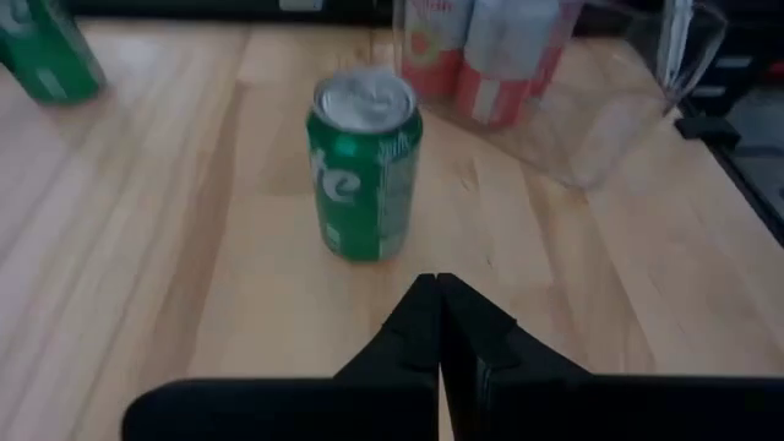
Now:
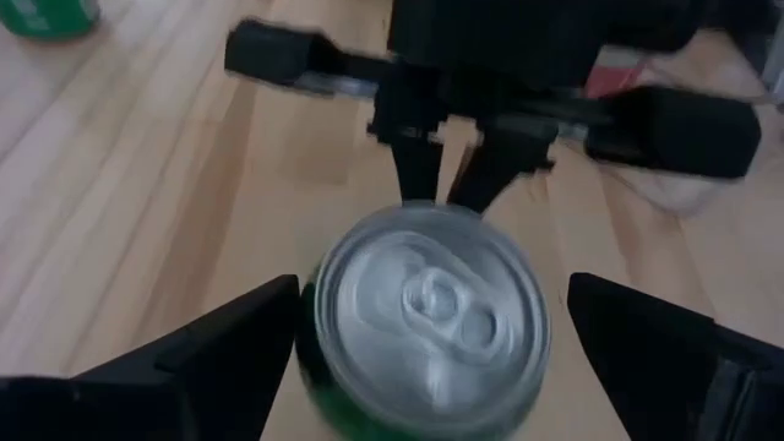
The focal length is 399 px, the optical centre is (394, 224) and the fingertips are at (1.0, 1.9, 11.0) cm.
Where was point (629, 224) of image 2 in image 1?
[543, 201]
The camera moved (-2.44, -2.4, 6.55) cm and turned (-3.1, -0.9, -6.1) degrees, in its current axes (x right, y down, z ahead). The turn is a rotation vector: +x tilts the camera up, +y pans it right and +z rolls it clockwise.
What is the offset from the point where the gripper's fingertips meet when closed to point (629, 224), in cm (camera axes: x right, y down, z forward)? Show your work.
In image 1: (543, 201)
Lens distortion: small
Without the rotation = (543, 201) rotated by (3.1, 0.9, 6.1) degrees = (553, 196)
Shift in x = 553 - 629 = -76 px
Pixels from centre = 553 - 394 = 159 px
Depth = (focal length · move right - pixels from centre · move ahead) / shift = (399 · (-2.44) - 159 · 6.55) / (-76) = (-973.56 - 1041.45) / (-76) = -2015.01 / (-76) = 26.5 cm
Right of the camera ≈ 15.8 cm
Down from the camera ≈ 0.0 cm
Offset = (right, down, depth) - fingertips = (15.8, 0.0, 26.5) - (1.0, 1.9, 11.0) = (14.8, -1.9, 15.5) cm
Is that point where the fingertips would close? no
